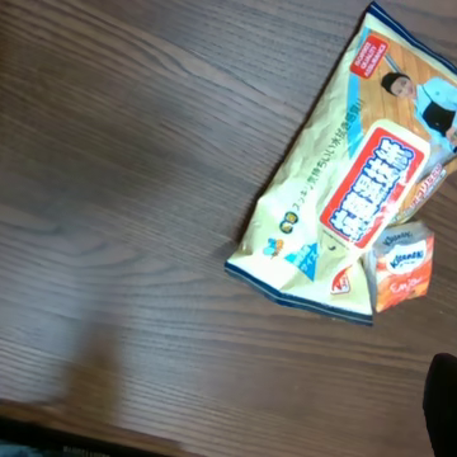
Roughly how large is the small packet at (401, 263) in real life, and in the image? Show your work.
Physical size ~ 6.2 cm
Endpoints: (394, 227), (409, 298)
Apparent size = sqrt((409 - 394)**2 + (298 - 227)**2) = 73 px
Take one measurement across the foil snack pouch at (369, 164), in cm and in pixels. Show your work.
Physical size ~ 23.6 cm
Endpoints: (277, 301), (442, 57)
Apparent size = sqrt((442 - 277)**2 + (301 - 57)**2) = 295 px
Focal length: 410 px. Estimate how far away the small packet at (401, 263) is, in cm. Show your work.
Depth = focal length * physical size / apparent size = 410 * 6.2 / 73 = 34.8 cm
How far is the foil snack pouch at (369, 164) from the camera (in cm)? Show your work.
Depth = focal length * physical size / apparent size = 410 * 23.6 / 295 = 32.8 cm
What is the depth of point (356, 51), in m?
0.313
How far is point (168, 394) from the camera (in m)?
0.403
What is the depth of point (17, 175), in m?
0.319
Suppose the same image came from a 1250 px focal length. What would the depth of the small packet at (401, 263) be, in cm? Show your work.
Depth = focal length * physical size / apparent size = 1250 * 6.2 / 73 = 106.2 cm
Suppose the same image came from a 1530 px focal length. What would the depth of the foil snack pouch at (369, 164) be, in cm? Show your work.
Depth = focal length * physical size / apparent size = 1530 * 23.6 / 295 = 122.4 cm
